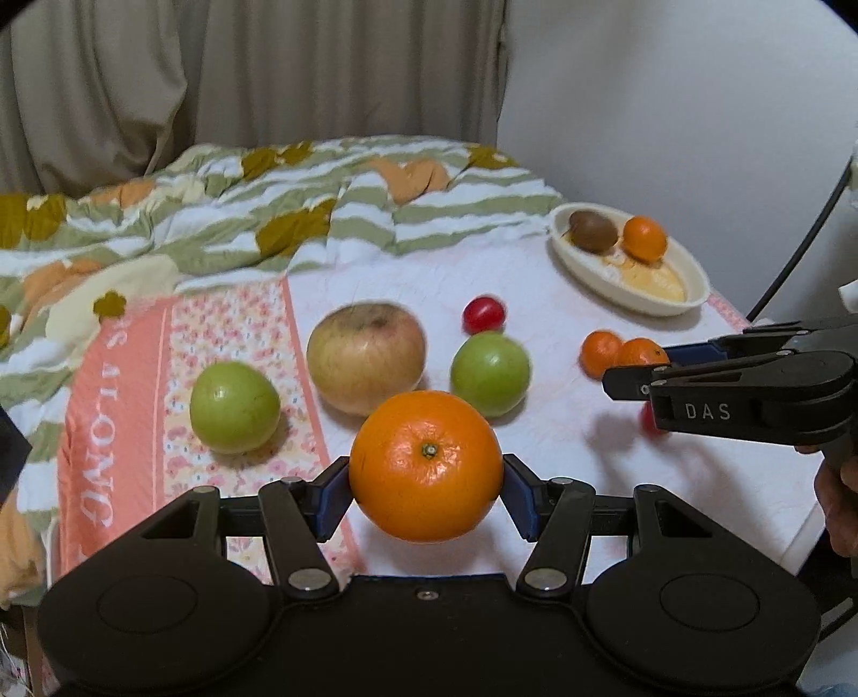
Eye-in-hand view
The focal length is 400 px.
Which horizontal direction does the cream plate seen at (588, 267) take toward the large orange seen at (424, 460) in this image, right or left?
left

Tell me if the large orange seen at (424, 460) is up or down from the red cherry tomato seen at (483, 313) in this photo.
down

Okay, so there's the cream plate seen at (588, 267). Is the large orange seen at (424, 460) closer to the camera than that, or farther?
closer

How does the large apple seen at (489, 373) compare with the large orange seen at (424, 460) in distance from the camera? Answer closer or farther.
farther

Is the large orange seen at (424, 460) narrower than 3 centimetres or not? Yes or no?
no

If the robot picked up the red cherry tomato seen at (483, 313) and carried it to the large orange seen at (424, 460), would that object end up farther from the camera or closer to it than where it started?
closer

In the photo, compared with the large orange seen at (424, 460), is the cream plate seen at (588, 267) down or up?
up

